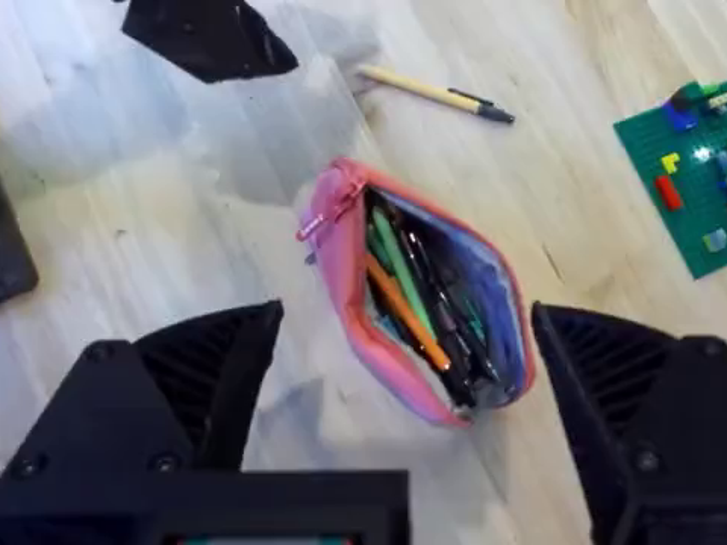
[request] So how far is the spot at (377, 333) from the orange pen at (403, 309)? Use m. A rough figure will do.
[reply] 0.04
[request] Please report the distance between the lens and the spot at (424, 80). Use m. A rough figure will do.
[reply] 0.50
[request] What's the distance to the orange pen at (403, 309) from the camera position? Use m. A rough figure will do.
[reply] 0.41
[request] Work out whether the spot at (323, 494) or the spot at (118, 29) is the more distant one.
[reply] spot at (118, 29)
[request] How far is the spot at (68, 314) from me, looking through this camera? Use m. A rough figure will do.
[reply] 0.44
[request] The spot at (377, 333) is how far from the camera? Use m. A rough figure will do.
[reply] 0.38
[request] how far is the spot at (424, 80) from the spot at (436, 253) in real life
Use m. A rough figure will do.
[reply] 0.18
